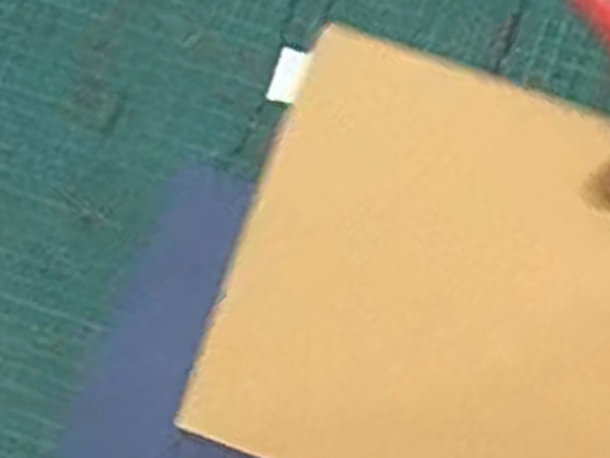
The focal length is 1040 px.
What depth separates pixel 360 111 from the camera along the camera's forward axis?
0.41m

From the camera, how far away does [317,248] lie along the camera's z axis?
0.41 m

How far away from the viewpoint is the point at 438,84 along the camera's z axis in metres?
0.41

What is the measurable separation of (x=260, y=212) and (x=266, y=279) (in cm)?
2.6

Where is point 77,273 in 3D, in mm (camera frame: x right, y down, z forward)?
(-107, 23, 531)

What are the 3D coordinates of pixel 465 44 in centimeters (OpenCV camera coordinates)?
(8.1, -9.1, 52.8)

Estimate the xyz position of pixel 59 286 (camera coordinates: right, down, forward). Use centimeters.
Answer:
(-11.5, 2.9, 53.1)

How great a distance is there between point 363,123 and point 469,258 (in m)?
0.07

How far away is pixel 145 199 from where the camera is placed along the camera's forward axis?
53.7 centimetres

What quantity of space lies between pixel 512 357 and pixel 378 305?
56 mm

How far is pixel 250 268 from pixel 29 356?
0.522 feet

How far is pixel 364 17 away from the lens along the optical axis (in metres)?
0.55

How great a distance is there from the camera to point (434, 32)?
1.750 ft

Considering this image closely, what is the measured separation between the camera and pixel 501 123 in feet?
1.31

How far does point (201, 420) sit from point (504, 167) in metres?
0.15

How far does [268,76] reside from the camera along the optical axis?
550 mm

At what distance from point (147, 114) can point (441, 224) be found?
20.4cm

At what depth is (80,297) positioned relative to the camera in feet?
1.73
